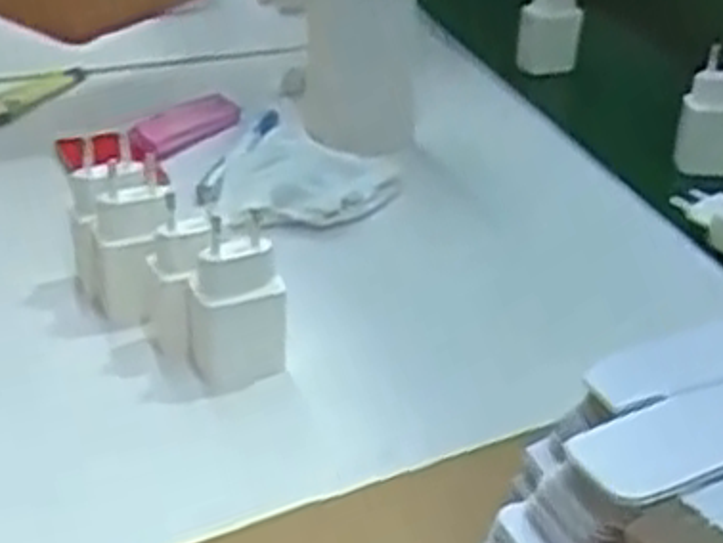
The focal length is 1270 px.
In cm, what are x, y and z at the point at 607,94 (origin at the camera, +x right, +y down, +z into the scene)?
(31.4, -22.6, 161.7)

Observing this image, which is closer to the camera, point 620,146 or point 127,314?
point 127,314

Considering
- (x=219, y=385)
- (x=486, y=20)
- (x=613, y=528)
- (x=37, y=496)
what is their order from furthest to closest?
(x=486, y=20), (x=37, y=496), (x=219, y=385), (x=613, y=528)

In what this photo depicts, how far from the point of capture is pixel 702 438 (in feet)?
1.359

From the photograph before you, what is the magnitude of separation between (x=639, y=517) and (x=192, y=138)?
45.1cm

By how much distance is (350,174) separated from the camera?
0.718m

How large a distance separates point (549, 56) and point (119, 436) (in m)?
0.495

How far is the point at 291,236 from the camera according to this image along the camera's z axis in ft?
2.186

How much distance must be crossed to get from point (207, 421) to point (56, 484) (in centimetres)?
9.2

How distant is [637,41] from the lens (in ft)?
5.152

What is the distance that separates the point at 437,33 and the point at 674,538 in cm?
47.4

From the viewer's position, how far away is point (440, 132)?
2.813ft

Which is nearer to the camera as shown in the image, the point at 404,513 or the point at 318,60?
the point at 404,513

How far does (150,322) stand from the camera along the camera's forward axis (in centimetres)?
60.5

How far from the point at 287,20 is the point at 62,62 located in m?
0.216

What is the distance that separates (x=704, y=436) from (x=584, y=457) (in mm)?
41

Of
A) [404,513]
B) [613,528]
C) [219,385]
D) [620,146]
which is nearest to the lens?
[613,528]

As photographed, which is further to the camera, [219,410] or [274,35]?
[274,35]

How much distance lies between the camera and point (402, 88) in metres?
0.830

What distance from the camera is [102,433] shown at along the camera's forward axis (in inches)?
22.68

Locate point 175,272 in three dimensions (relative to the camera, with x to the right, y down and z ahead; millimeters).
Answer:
(-82, 1, 563)

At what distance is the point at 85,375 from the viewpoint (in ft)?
1.906

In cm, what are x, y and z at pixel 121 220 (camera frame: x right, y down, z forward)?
(-10.9, -2.3, 58.3)
